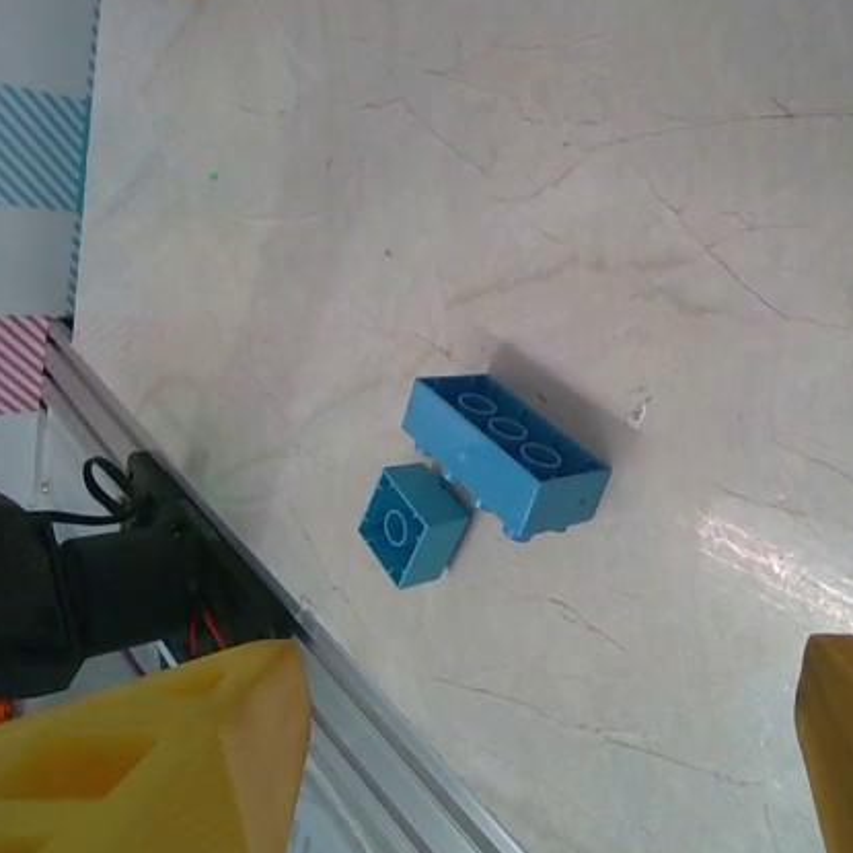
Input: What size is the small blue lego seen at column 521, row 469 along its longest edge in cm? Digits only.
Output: 6.9
